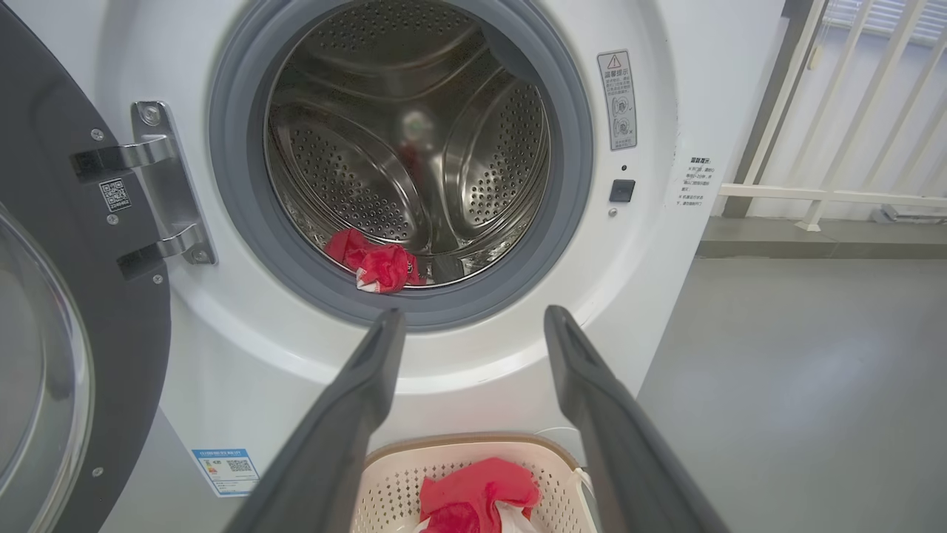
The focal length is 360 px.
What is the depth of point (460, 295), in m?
0.435
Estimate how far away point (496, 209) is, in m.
0.737
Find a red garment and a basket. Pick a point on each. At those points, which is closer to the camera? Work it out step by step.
Red garment: at (462, 497), depth: about 42.1 cm
Basket: at (402, 463), depth: about 48.9 cm
Compare the depths: 42.1 < 48.9
Answer: red garment
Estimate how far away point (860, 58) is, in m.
1.184
